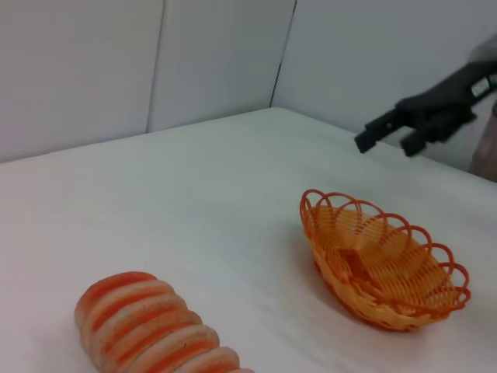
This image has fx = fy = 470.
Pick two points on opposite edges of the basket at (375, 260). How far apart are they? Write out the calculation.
Actual span ~ 13.1 cm
Edge pixels: (303, 224), (456, 309)
Span in pixels = sqrt((456 - 303)**2 + (309 - 224)**2) = 175 px
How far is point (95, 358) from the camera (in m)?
0.247
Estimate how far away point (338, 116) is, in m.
0.877
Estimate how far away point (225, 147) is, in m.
0.645
